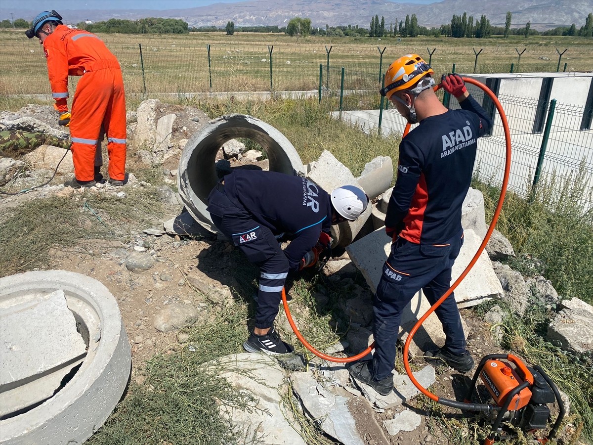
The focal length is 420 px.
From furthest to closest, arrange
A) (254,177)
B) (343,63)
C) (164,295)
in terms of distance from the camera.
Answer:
(343,63), (164,295), (254,177)

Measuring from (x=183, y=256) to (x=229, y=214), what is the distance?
1.41 metres

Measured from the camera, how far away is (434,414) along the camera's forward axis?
2.87 meters

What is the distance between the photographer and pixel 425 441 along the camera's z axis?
270cm

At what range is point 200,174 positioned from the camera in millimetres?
4820

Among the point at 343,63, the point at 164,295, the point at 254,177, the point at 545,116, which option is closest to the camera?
the point at 254,177

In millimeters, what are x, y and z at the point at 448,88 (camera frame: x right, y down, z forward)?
(976, -856, 2668)

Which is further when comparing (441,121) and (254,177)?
(254,177)

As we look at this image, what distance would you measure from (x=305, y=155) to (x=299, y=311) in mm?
3693

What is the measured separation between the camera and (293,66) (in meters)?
22.4

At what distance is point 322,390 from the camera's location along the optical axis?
2887mm

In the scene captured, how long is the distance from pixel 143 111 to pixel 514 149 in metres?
6.88

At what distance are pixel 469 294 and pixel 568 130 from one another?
6697 mm

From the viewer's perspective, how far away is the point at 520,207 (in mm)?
4949

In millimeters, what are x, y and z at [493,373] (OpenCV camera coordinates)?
(1231, 938, 2598)

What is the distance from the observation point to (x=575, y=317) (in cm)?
343

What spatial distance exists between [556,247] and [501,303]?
3.24 feet

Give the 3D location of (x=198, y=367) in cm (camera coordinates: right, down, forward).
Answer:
(-68, 101, 291)

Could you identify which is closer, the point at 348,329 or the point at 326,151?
the point at 348,329

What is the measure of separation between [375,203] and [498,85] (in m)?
5.93

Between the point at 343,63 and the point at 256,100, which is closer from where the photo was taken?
the point at 256,100

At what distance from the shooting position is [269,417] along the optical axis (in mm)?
2629

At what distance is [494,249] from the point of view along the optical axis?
4238 mm
